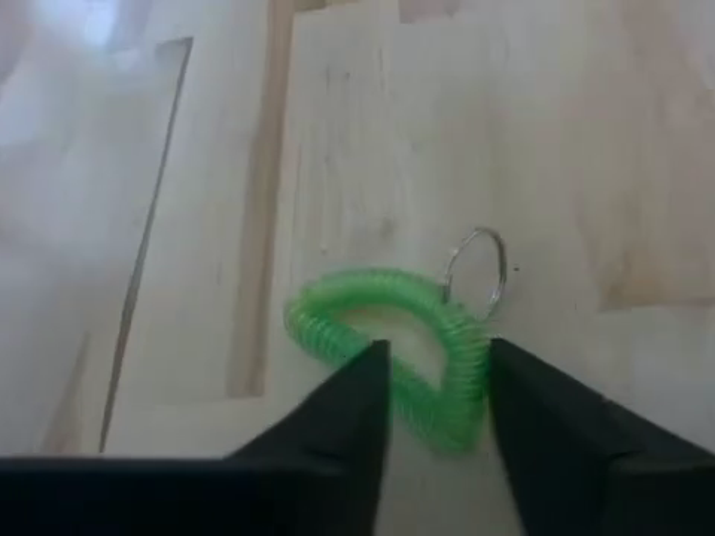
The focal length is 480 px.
The spot at pixel x=87, y=380 — depth?
~5.6 inches
By how much does the camera's distance to the spot at pixel x=474, y=73 exceed its distance to the spot at pixel x=151, y=434?
~1.3 inches
Going by depth from the camera, is the spot at pixel x=239, y=420 the nearer one relative to the spot at pixel x=551, y=386? Write 1 for yes and 0 for no.
0
what is distance of the spot at pixel x=286, y=338 to the camera
~5.2 inches
Is the gap between the camera and the spot at pixel x=703, y=280 smaller than 8 inches? Write 1 for yes and 0 for no.
1
Measure how far the spot at pixel x=286, y=338 and the spot at pixel x=551, y=386 are from each other.
~3.0 inches
